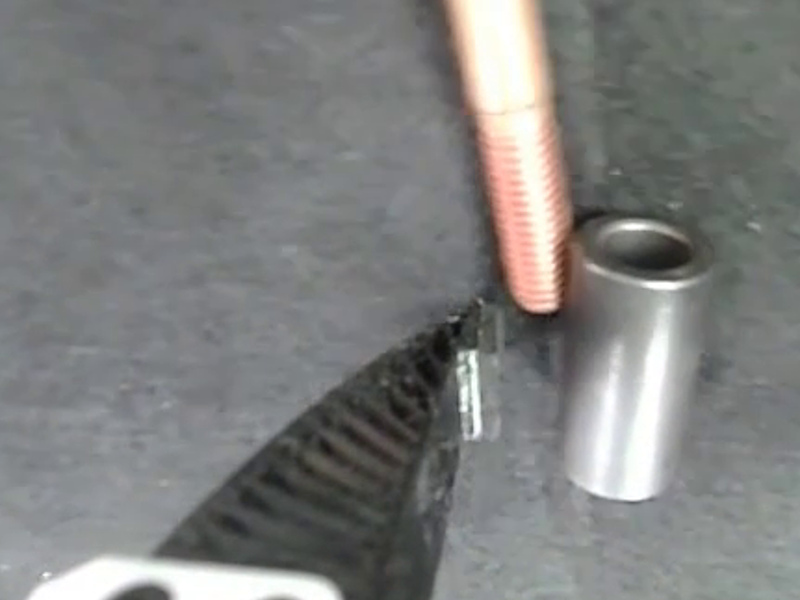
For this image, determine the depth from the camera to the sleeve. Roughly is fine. approx. 116 millimeters
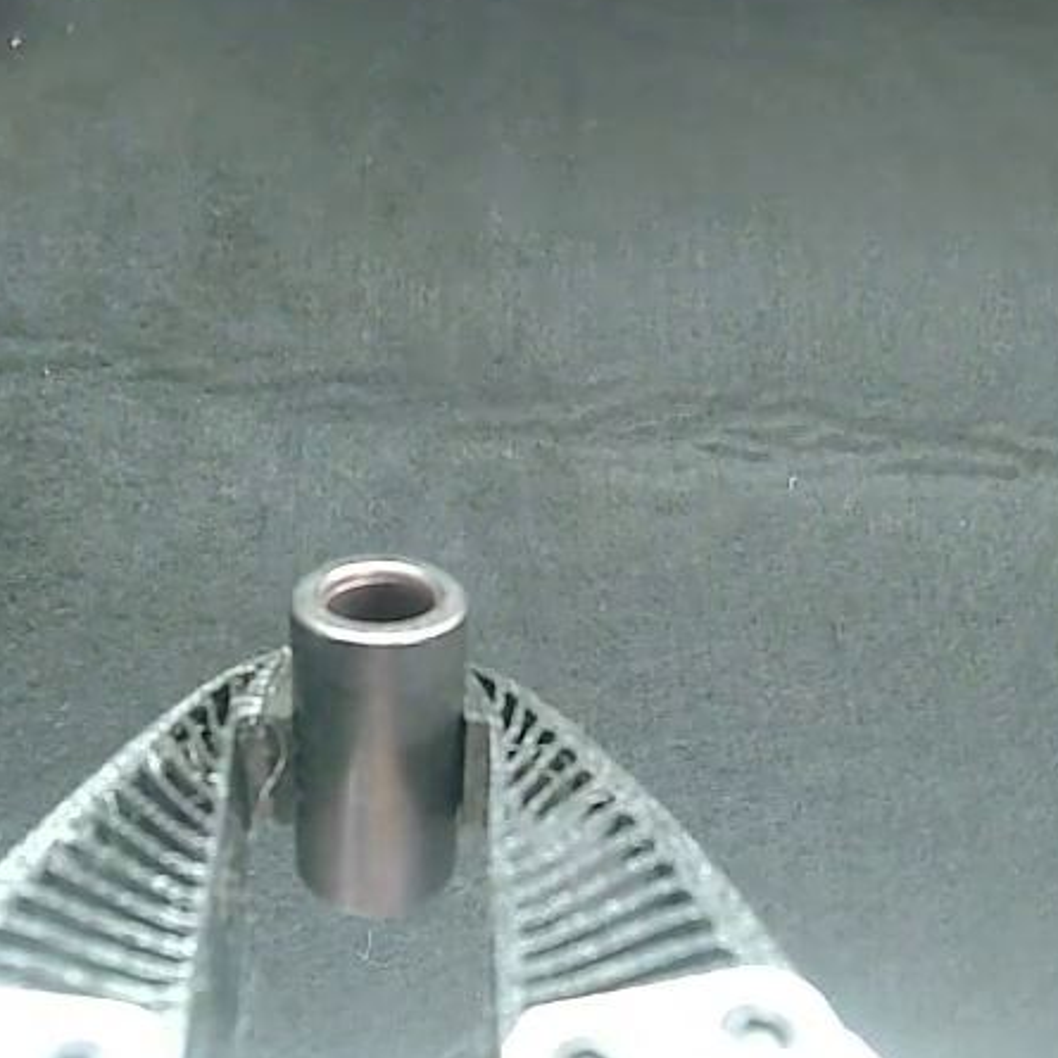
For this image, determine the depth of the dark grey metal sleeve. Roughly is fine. approx. 116 millimeters
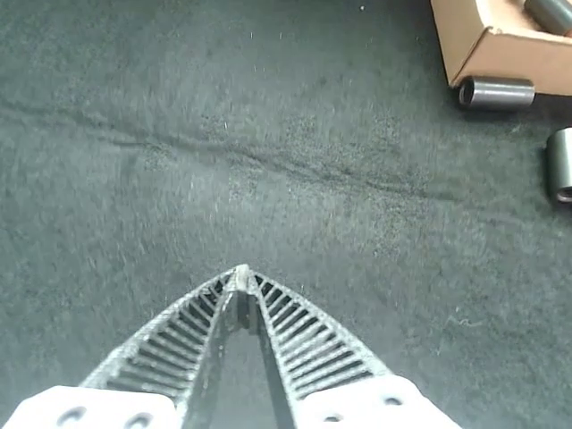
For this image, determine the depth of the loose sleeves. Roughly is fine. approx. 210 millimeters
